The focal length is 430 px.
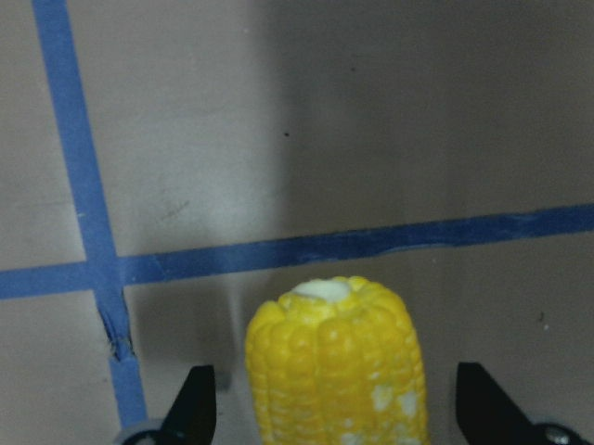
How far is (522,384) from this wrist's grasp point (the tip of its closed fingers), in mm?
74

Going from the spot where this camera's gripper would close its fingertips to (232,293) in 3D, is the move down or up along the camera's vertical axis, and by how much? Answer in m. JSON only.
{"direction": "up", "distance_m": 0.034}

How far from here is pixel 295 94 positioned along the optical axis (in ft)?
0.446

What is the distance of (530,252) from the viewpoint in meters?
0.154

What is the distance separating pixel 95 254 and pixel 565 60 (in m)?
0.167

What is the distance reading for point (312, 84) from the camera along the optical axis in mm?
136

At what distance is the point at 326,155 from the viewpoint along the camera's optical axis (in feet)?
0.462

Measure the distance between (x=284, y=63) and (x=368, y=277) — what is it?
0.076 meters

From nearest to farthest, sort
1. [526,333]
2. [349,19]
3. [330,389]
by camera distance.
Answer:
[330,389] < [349,19] < [526,333]

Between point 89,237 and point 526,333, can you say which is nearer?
point 89,237

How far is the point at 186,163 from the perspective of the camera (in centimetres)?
13.8

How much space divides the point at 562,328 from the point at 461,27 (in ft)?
0.378

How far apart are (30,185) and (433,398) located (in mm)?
160

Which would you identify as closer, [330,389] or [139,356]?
[330,389]

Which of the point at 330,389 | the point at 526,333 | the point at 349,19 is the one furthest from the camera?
the point at 526,333

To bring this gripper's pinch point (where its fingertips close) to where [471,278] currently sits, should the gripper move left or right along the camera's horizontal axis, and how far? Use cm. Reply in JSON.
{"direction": "right", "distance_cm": 4.9}

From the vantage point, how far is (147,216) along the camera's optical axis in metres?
0.140

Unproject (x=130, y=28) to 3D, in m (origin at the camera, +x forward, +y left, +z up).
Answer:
(0.128, 0.050, 0.058)

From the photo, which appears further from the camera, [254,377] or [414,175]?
[414,175]

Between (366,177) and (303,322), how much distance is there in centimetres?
5.5

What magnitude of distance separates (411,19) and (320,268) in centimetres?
8.5

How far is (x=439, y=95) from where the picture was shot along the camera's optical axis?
0.458 ft

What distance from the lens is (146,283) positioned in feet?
0.476

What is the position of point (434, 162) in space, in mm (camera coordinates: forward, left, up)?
(144, -45, 21)

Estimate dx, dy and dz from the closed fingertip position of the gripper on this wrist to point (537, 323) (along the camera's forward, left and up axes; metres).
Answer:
(0.000, -0.076, 0.021)

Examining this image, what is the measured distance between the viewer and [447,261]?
15.2 cm

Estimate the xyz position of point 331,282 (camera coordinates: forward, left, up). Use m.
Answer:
(0.127, -0.010, -0.017)
